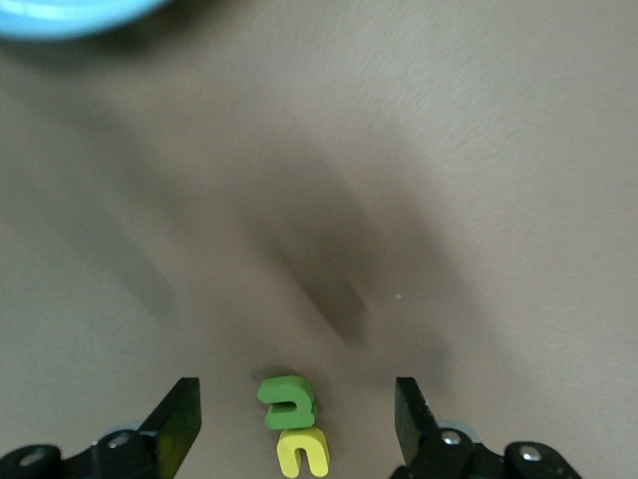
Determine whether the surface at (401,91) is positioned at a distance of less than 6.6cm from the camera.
No
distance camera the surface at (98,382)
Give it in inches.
Maybe 7.6in.
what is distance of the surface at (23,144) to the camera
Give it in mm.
That's 164mm.
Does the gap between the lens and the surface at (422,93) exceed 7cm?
Yes
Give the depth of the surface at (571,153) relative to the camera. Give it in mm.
141mm, roughly.
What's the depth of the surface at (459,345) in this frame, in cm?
Close to 16.6cm.
